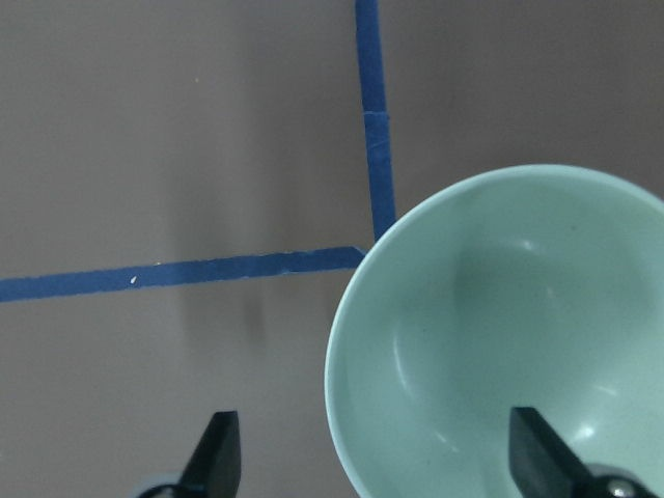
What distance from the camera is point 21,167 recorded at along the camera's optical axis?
197 mm

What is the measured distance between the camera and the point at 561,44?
19.5 cm

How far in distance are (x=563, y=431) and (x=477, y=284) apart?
0.068 metres

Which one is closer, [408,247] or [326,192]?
[408,247]

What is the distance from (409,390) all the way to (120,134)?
15.7cm

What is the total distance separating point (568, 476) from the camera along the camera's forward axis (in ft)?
0.348

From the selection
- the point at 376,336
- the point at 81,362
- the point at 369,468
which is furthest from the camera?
the point at 81,362

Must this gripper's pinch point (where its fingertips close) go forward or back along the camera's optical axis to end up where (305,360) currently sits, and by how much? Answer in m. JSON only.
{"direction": "forward", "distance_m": 0.046}

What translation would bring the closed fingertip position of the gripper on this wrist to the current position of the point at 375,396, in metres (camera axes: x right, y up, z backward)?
(0.003, 0.003, -0.020)

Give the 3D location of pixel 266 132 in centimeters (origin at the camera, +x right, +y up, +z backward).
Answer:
(-2.8, 4.9, -19.7)

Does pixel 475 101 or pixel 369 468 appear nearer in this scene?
pixel 369 468

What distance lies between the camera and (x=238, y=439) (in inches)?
5.01

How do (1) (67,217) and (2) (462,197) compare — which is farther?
(1) (67,217)

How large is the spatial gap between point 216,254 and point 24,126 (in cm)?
9.3

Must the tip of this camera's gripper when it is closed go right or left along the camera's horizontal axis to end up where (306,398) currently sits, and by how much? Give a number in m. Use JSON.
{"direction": "left", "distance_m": 0.025}

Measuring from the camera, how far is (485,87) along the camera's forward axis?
19.6cm

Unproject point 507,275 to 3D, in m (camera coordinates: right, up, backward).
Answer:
(0.069, -0.010, -0.192)

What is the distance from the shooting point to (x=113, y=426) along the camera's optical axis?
0.207 meters

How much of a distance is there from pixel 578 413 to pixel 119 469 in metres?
0.194

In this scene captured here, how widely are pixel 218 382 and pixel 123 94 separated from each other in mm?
126

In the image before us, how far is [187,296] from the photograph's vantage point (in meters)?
0.203

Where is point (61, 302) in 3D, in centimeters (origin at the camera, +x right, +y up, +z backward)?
(-11.5, -2.2, -20.3)

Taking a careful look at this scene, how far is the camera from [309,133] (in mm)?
197

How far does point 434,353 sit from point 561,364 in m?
0.052

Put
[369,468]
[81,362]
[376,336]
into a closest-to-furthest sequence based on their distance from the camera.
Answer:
1. [369,468]
2. [376,336]
3. [81,362]

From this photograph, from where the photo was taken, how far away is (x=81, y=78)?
19.5 centimetres

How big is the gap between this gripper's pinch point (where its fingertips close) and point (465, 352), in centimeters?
5.7
